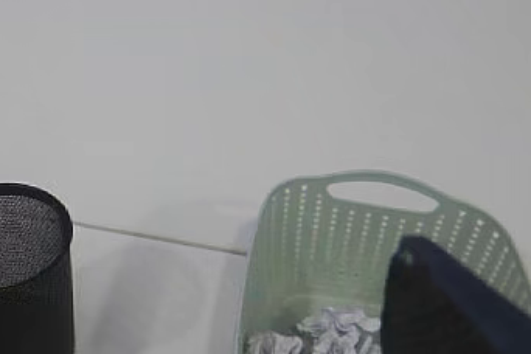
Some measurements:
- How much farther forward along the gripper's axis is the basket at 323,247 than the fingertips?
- 32.1 centimeters
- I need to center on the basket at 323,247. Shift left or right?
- Right
